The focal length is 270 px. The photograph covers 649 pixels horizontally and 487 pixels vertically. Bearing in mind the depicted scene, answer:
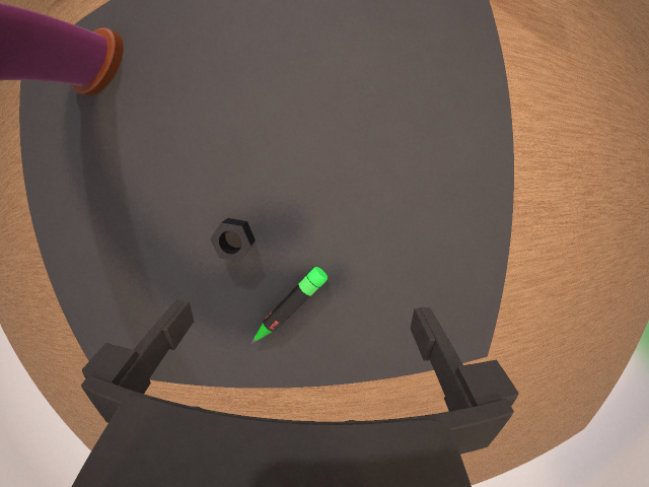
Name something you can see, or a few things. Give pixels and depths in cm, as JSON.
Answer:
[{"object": "nut", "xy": [223, 244], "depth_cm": 27.2}, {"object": "marker", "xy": [292, 302], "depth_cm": 28.5}]

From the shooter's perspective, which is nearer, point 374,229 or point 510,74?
point 374,229

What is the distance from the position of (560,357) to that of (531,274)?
1.21 meters

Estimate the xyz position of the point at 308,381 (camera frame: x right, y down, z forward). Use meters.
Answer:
(-0.022, 0.196, 0.349)

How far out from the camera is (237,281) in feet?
0.97

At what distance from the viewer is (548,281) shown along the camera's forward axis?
1.36m

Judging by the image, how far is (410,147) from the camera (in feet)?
0.83

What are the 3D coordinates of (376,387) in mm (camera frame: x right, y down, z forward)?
(343, 942, 1583)

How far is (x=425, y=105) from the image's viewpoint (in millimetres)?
238

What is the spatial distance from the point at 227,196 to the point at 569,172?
6.112 feet

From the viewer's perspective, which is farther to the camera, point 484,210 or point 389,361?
point 389,361

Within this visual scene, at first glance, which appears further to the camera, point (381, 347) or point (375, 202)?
point (381, 347)

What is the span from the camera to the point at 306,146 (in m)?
0.25

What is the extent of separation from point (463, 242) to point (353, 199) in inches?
5.52

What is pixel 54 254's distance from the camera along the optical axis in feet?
0.94

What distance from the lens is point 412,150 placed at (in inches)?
9.96

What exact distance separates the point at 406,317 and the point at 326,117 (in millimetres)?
246

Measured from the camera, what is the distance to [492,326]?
0.33 meters
